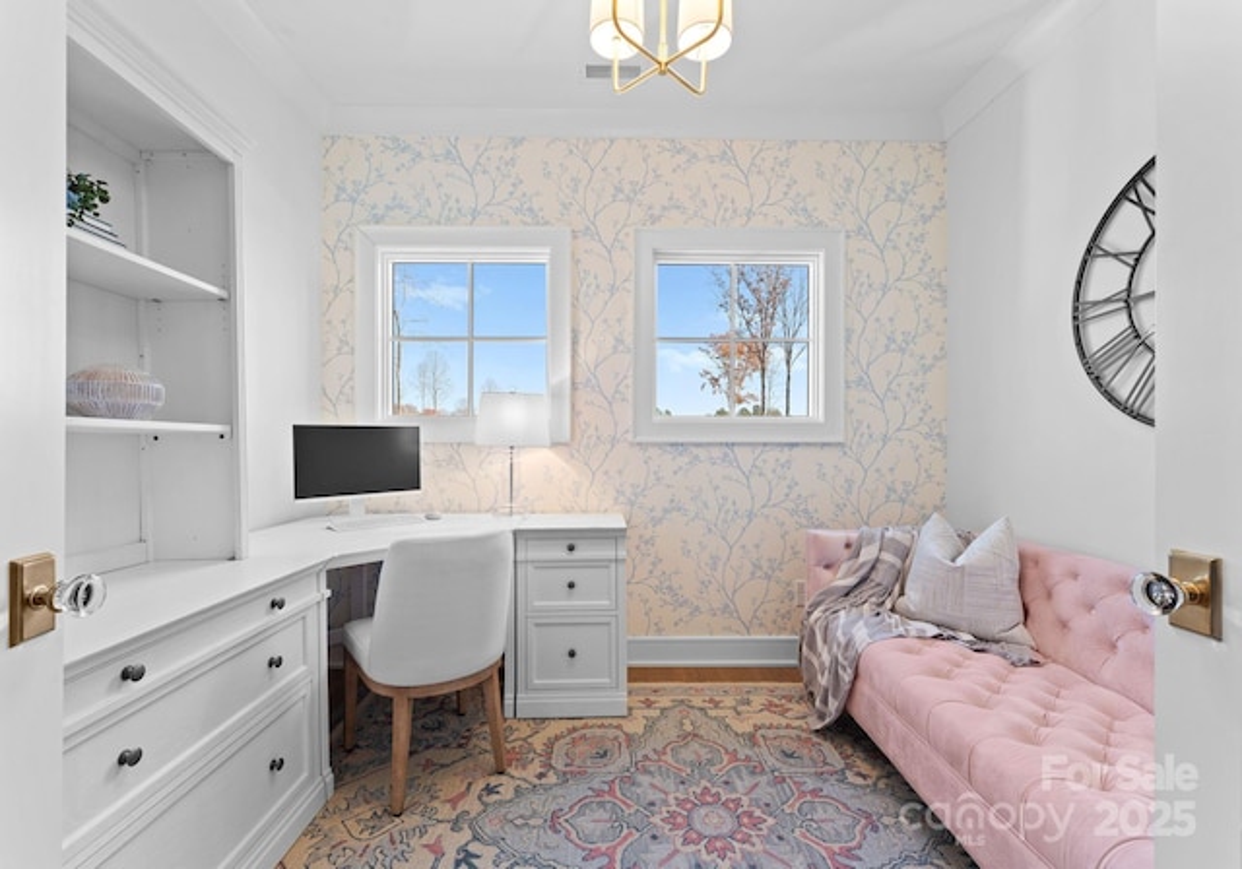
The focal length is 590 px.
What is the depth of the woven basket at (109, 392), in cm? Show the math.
Endpoints: (65, 389), (165, 396)
Physical size ~ 24.6 cm
Size in pixels = sqrt((165 - 65)**2 + (396 - 389)**2) = 100 px
Distance = focal length * physical size / size in pixels = 590 * 24.6 / 100 = 145.1 cm
